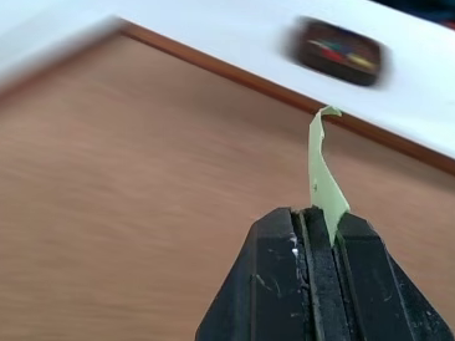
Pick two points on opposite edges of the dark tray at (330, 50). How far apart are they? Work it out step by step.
Real size: about 8.6 cm
Endpoints: (294, 37), (382, 69)
Apparent size = sqrt((382 - 294)^2 + (69 - 37)^2) = 94 px
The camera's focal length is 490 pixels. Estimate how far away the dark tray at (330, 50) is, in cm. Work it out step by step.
Distance from the camera = focal length * real size / apparent size = 490 * 8.6 / 94 = 44.8 cm
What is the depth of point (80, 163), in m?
0.238
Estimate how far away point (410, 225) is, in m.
0.278
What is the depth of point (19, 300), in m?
0.175
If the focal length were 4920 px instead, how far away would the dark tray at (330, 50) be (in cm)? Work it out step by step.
Distance from the camera = focal length * real size / apparent size = 4920 * 8.6 / 94 = 450.1 cm
